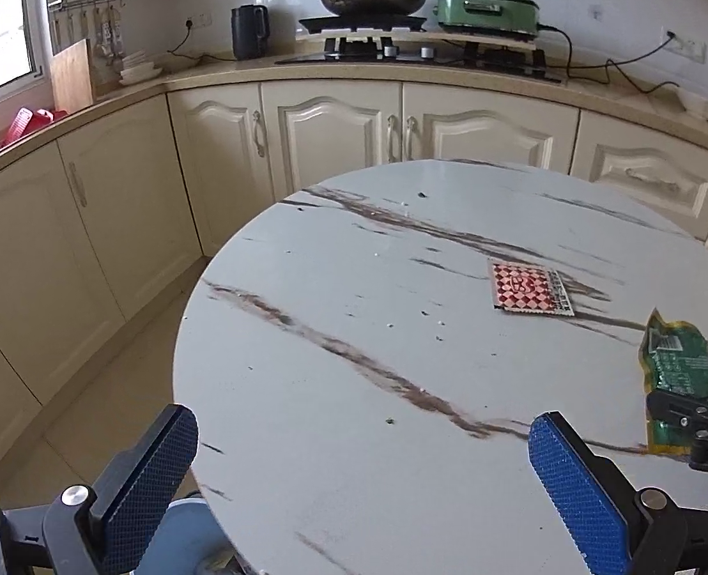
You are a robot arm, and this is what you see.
Operator: Let me know the depth of the spot at (387, 295). Answer in mm.
Robot: 289 millimeters
Operator: I'd like to know the distance between the spot at (360, 402) and the round marble tabletop seen at (360, 361). Answer in mm.
Robot: 30 millimeters
Operator: Find the distance between the pale blue trash bin seen at (197, 572) and the camera. Answer in mm.
Robot: 592 millimeters
